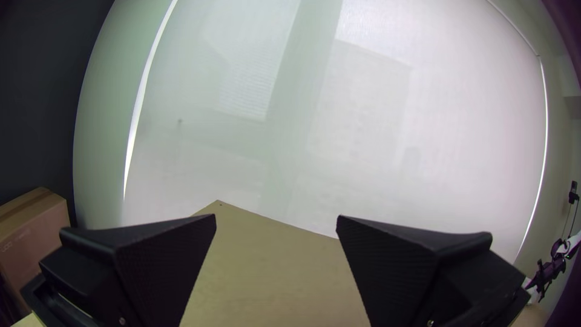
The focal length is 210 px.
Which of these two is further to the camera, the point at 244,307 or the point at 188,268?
the point at 244,307

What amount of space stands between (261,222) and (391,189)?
1.190 feet

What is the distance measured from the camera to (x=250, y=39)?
1.716 feet

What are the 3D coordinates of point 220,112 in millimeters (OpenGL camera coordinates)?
(-159, 151, -561)

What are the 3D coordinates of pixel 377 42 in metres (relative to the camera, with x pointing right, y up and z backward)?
(0.289, 0.357, -0.473)

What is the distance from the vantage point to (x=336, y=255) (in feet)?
1.41

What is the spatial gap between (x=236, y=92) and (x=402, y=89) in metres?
0.47

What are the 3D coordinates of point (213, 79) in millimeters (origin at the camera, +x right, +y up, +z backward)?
(-184, 254, -553)

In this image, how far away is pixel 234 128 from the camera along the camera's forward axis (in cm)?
56.0

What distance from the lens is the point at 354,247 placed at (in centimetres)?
8.7

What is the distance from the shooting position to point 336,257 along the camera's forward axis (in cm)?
42.7

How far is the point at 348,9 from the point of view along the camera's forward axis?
46.9 centimetres

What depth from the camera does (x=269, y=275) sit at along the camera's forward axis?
0.32m

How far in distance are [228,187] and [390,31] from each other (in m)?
0.67

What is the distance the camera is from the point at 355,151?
0.52 metres

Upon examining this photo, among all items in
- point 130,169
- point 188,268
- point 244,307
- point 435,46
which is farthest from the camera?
point 130,169

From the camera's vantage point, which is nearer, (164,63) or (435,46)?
(435,46)

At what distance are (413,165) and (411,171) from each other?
1.9 cm

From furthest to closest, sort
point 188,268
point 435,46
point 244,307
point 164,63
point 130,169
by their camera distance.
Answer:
point 130,169
point 164,63
point 435,46
point 244,307
point 188,268

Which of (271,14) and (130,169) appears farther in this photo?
(130,169)

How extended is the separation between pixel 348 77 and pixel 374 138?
179mm

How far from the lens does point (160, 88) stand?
1.924 feet

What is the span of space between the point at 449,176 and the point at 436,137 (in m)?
0.13
